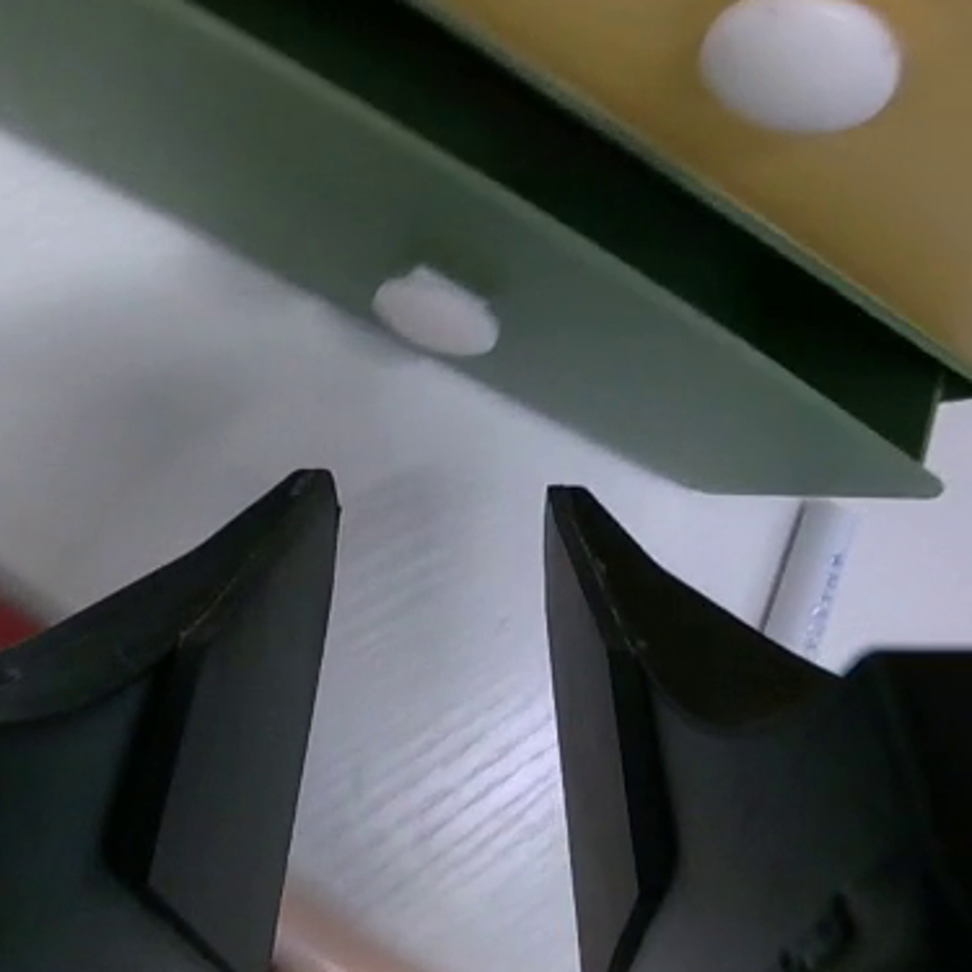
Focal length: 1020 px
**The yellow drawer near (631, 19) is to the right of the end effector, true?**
Yep

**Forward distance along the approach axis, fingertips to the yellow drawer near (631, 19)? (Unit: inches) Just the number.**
1.2

